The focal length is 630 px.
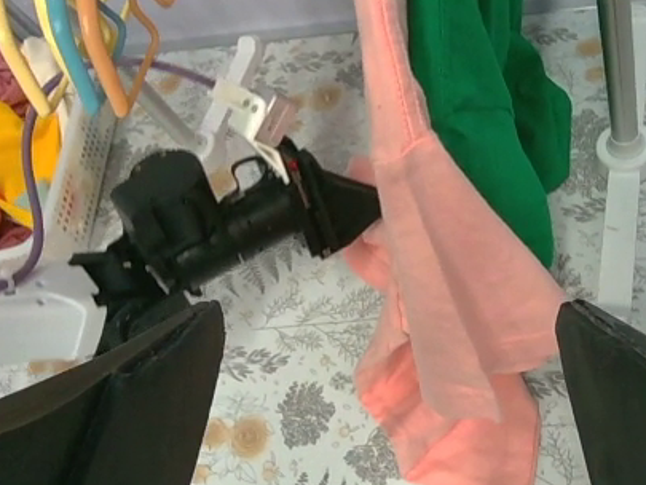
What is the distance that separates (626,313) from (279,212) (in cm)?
30.7

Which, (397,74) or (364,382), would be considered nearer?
(397,74)

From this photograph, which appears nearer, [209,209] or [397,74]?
[397,74]

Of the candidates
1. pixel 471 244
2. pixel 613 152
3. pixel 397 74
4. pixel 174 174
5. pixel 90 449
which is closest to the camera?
pixel 90 449

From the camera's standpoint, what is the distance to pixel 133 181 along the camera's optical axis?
18.67 inches

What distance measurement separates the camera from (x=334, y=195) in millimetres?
564

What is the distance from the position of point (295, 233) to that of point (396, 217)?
30.4 centimetres

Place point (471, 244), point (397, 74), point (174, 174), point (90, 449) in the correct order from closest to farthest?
1. point (90, 449)
2. point (397, 74)
3. point (471, 244)
4. point (174, 174)

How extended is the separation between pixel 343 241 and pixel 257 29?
44.9 cm

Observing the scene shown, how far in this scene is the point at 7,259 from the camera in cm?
71.2

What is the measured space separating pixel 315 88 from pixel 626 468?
740mm

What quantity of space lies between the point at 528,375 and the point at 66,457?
0.508 meters

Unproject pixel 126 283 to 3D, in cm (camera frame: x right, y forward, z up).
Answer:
(-14.8, 49.5, -3.1)

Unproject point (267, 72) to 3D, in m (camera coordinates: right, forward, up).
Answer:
(-0.074, 0.849, 0.229)

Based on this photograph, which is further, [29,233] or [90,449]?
[29,233]

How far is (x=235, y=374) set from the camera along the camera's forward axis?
0.655 m

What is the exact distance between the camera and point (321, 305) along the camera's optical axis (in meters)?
0.652

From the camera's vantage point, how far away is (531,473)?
0.498 metres

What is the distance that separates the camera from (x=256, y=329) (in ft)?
2.197

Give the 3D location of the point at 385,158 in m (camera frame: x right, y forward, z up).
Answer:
(0.024, 0.237, 0.032)

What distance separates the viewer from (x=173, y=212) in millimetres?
463

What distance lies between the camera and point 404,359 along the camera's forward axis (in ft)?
1.861

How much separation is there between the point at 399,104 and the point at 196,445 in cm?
14.5
